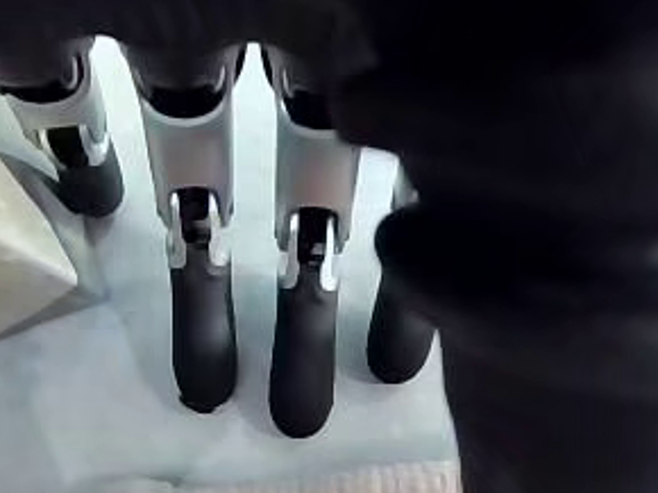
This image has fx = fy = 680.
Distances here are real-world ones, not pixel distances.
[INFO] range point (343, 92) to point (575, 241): 0.024 meters.
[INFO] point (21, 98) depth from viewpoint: 0.121 meters.
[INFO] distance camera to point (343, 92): 0.066 meters.
